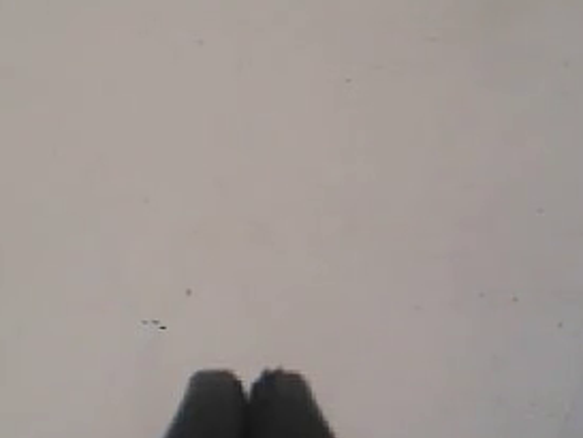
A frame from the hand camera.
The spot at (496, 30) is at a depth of 443 millimetres.
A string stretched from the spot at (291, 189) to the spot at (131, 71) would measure 112 millimetres.
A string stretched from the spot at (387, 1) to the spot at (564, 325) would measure 202 millimetres.
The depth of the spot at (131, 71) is 451 millimetres.
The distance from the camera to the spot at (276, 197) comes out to 378 millimetres.
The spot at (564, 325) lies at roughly 321 millimetres from the camera.
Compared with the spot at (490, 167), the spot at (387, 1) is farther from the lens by 91 millimetres.
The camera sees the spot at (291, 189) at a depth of 381 millimetres.
